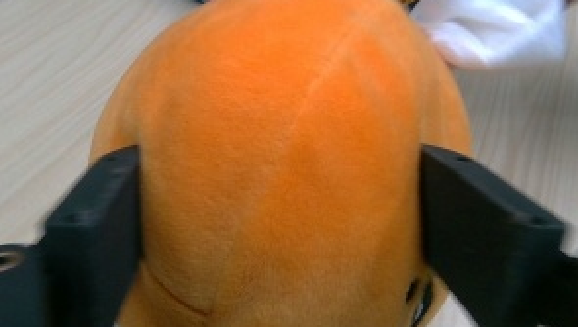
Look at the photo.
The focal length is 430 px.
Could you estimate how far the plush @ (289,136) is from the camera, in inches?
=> 3.1 inches.
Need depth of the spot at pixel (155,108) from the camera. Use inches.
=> 3.4 inches.
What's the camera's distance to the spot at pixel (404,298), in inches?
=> 3.5 inches.
